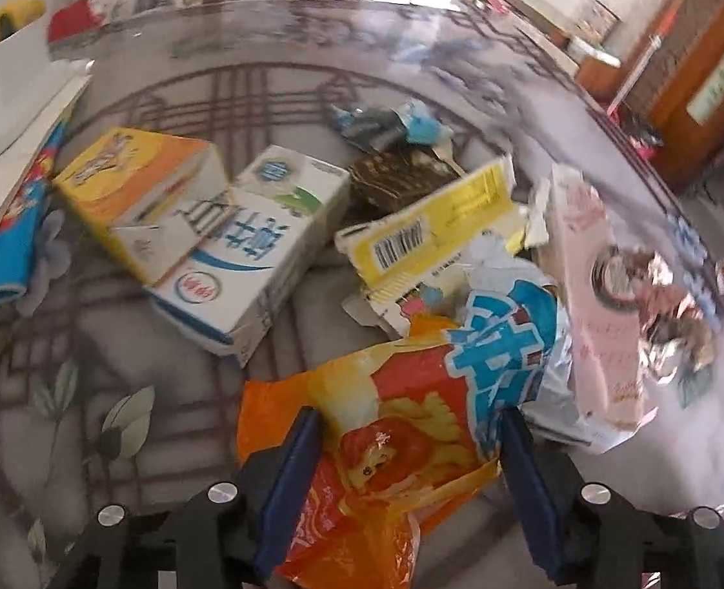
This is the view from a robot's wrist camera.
Depth estimate for the yellow carton at x=139, y=188, please. Give it in millimetres. 140
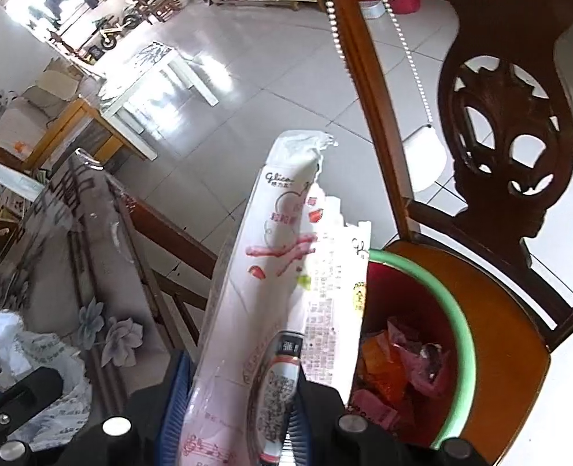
Depth estimate for the tall pink plastic snack wrapper at x=266, y=345, please. Give it in millimetres. 99
